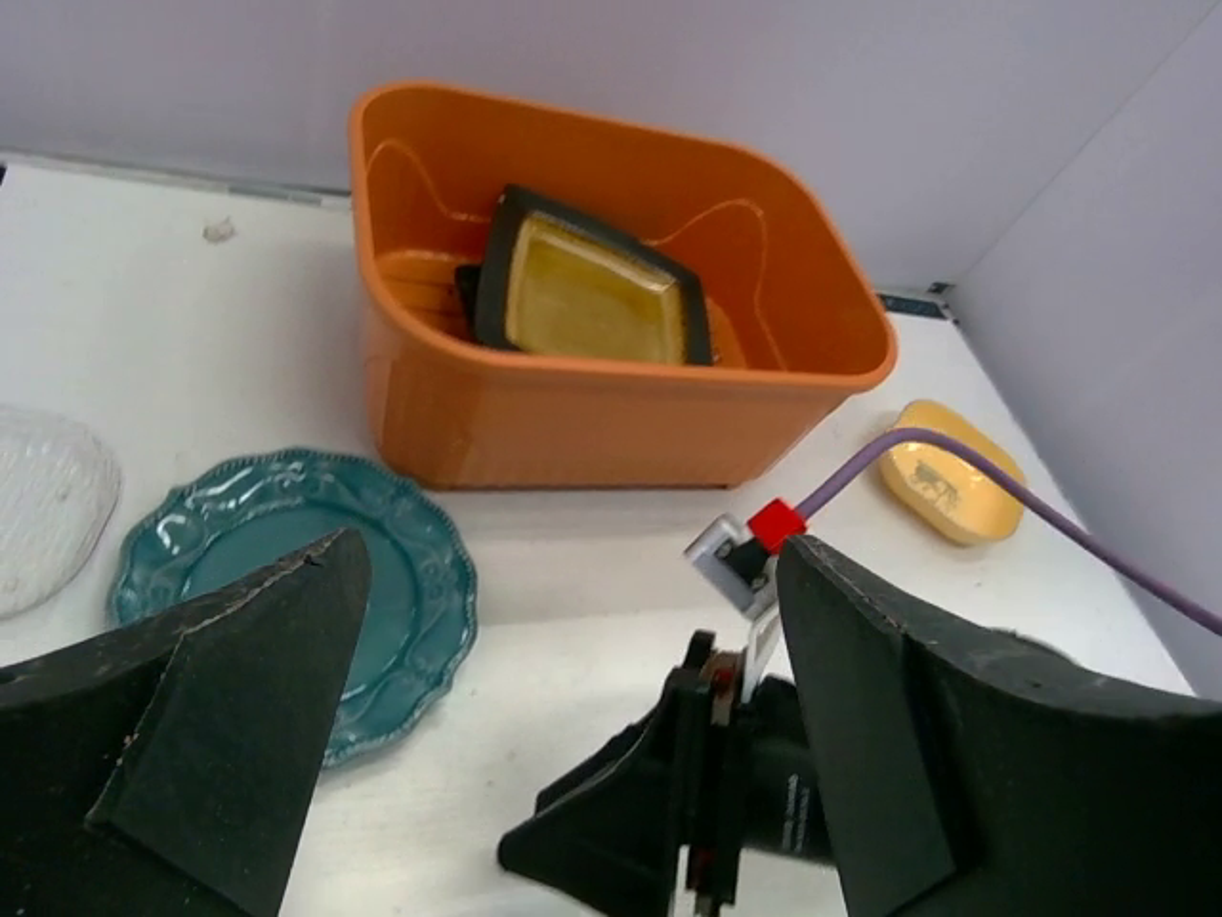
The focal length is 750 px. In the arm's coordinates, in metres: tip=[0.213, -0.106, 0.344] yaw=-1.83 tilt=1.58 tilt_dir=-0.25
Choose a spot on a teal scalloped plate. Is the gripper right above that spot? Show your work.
Teal scalloped plate: at (256, 507)
Where the gripper would land: (359, 877)
Error right in the picture: about -0.108 m
Error up in the picture: about 0.199 m
Picture right, in the arm's axes = (cos(yaw), sin(yaw)) = (cos(-1.83), sin(-1.83)) = (-0.256, -0.967)
Picture up, in the arm's axes = (-sin(yaw), cos(yaw)) = (0.967, -0.256)
Move = error right * picture right + error up * picture up = -0.108 * (-0.256, -0.967) + 0.199 * (0.967, -0.256) = (0.220, 0.053) m
Goal = tip + move = (0.213, -0.106) + (0.220, 0.053) = (0.433, -0.053) m
Distance to move = sqrt(0.220^2 + 0.053^2) = 0.226 m
Lined up (within 0.02 m)? 0.226 >= 0.02, so no
